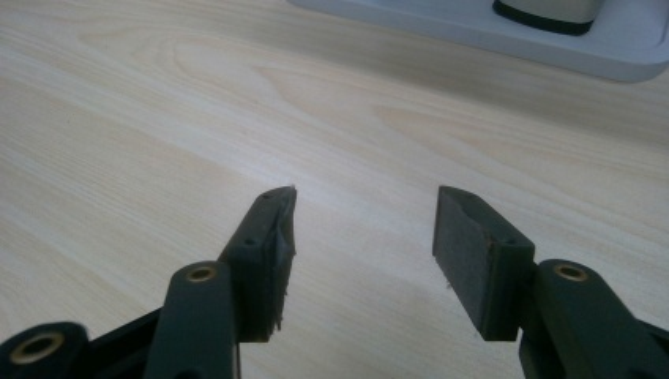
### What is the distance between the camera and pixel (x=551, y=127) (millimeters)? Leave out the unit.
173

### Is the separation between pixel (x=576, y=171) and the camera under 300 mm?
Yes.

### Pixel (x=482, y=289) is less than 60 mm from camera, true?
No.

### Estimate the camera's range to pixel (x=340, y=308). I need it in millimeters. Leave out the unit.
154

